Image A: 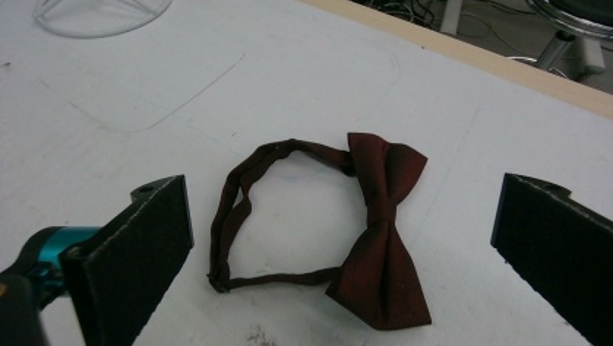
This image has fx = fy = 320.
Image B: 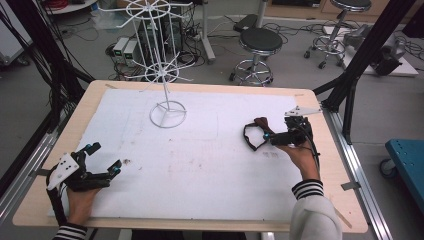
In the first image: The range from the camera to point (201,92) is 10.5 in.
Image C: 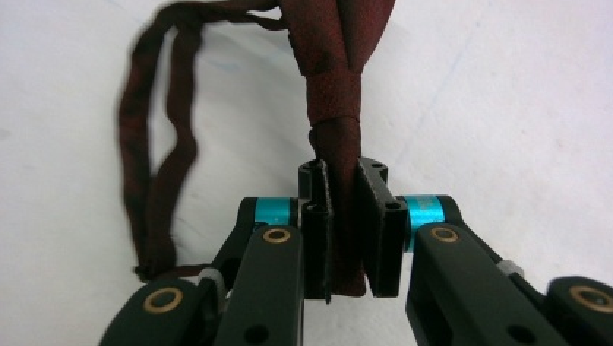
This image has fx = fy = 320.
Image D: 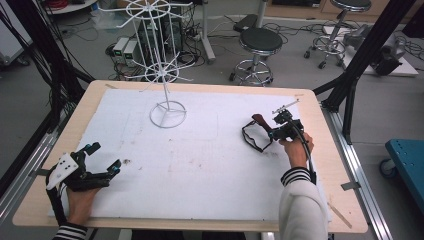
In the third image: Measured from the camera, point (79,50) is 5.7 in away.
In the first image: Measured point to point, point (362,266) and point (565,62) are 69.0 in apart.
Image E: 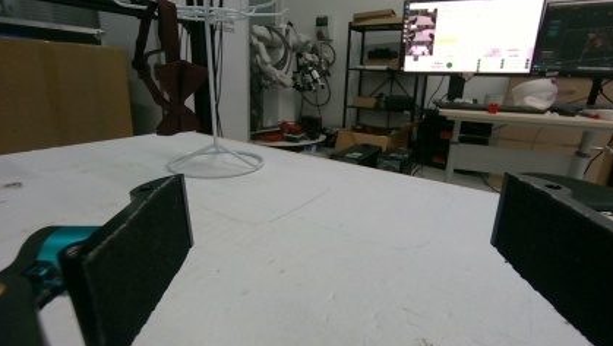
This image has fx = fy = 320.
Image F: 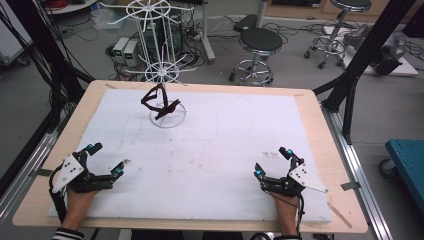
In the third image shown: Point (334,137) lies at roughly 3.4 in from the camera.
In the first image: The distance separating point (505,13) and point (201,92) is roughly 73.4 in.
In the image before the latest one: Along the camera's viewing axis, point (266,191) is 14.6 in out.
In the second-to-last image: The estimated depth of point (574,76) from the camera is 56.9 in.
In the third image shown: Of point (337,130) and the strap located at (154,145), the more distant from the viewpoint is the strap located at (154,145).
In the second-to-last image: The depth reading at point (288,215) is 12.3 in.
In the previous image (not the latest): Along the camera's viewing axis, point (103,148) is 21.4 in out.
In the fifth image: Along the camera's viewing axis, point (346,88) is 129.8 in out.
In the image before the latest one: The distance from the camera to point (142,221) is 2.7 in.
